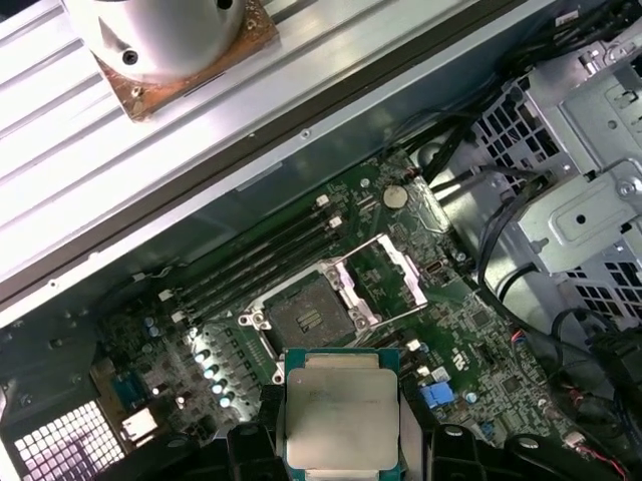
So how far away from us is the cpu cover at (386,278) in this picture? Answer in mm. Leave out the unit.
330
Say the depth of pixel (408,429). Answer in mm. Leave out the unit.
132
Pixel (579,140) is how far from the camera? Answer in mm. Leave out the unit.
255
